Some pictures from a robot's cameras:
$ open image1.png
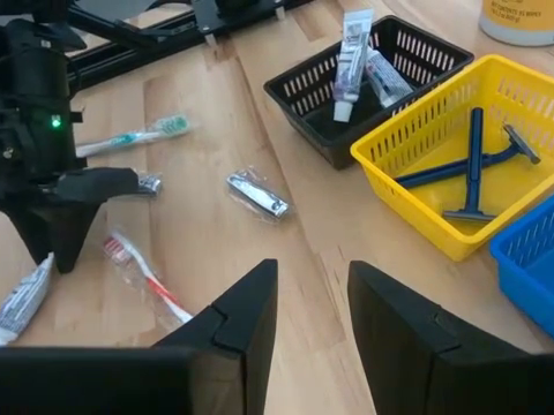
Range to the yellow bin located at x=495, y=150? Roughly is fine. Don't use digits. Thirty-one centimetres.
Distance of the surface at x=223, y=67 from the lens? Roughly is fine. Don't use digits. Fifty centimetres.
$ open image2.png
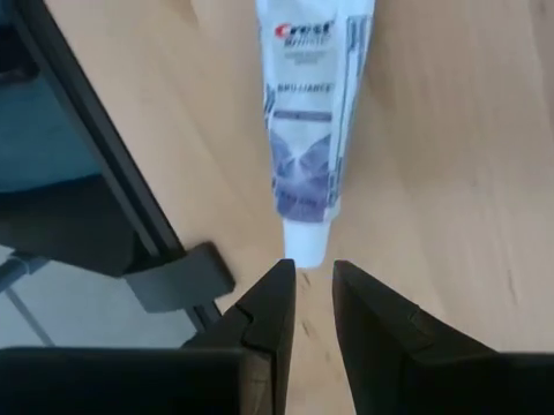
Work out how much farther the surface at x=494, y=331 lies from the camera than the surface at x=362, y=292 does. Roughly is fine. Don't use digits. Seven centimetres.
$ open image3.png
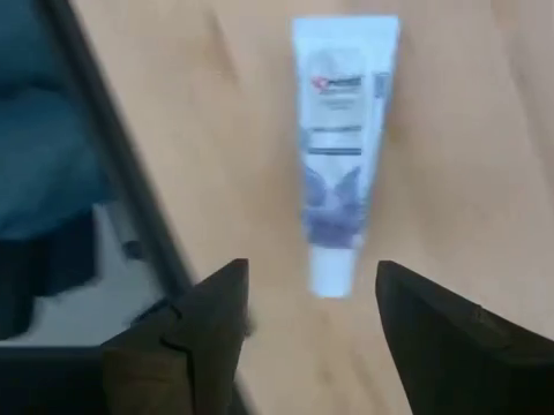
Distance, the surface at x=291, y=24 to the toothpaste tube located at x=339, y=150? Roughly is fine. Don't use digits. Five centimetres.
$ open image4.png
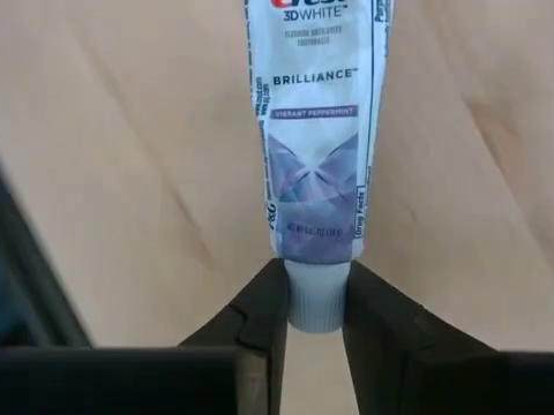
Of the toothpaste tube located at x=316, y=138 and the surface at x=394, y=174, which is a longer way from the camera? The surface at x=394, y=174.
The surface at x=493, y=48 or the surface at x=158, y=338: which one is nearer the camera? The surface at x=493, y=48.
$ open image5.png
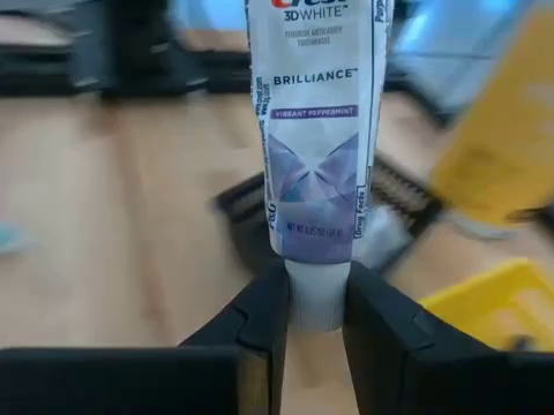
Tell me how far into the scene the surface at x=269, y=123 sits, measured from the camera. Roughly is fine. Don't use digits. Nine centimetres.
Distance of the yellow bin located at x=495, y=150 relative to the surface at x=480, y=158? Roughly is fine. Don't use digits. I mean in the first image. Three centimetres.
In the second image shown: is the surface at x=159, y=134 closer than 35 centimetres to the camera Yes.
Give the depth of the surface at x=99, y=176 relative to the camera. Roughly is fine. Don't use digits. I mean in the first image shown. Twenty-nine centimetres.
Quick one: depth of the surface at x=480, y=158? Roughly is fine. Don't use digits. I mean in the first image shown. Twenty-nine centimetres.
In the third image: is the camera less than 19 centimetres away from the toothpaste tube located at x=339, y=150 Yes.
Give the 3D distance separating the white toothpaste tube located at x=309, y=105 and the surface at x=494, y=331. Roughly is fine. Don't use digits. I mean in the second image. Twelve centimetres.
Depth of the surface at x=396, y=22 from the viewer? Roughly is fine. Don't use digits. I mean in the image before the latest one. Eleven centimetres.
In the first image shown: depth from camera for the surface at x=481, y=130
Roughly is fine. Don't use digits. Thirty-one centimetres.
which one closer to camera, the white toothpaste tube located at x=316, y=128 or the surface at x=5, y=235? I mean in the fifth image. The white toothpaste tube located at x=316, y=128.
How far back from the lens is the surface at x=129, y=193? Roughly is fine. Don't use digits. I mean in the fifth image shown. Thirty centimetres.
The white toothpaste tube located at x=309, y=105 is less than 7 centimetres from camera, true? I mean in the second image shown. No.
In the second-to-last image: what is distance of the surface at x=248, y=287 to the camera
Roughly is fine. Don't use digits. Eight centimetres.
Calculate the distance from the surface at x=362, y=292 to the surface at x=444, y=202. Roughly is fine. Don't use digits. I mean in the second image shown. Seven centimetres.
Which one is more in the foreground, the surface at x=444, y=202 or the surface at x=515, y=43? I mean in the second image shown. The surface at x=515, y=43.
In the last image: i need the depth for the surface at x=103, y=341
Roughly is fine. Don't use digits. Twenty-two centimetres.
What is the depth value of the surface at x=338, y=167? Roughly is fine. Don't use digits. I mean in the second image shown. Twelve centimetres.
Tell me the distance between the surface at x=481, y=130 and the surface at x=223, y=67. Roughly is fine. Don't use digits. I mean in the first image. Thirty-three centimetres.
